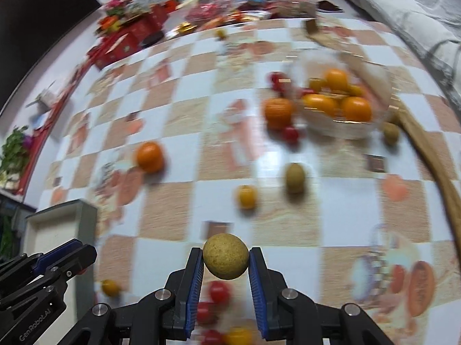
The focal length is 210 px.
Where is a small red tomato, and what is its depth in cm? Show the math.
Location: (219, 290)
Opposite edges: (208, 292), (230, 292)
Span in pixels = 230 - 208 = 22 px
Physical span ≈ 1.8 cm
Distance from the camera = focal length · physical span / span in pixels = 210 · 1.8 / 22 = 17.2 cm
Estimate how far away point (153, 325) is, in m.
0.058
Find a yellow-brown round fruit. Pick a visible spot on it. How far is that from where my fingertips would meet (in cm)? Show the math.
Where the fingertips would meet: at (226, 259), depth ≈ 12.9 cm
Yellow-brown round fruit: at (225, 253), depth ≈ 11.1 cm
Forward = object depth - fingertip depth = 11.1 - 12.9 = -1.8 cm
Right of the fingertips ≈ -0.1 cm
Down from the fingertips ≈ -0.9 cm
Distance = √(forward² + right² + down²) = √((-1.8)² + (-0.1)² + (-0.9)²) = 2.0 cm
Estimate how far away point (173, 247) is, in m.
0.206
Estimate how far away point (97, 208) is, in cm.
25.6
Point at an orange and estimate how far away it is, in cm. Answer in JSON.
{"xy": [356, 109], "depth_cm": 16.5}
